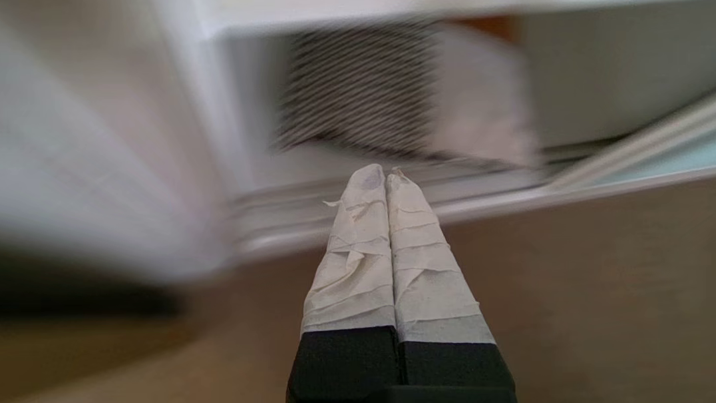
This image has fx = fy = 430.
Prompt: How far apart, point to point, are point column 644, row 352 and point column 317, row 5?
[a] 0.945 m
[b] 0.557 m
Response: [a]

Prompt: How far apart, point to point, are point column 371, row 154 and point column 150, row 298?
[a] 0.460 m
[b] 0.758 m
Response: [a]

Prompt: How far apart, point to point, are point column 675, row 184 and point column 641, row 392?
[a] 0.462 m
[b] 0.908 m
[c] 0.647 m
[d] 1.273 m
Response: [a]

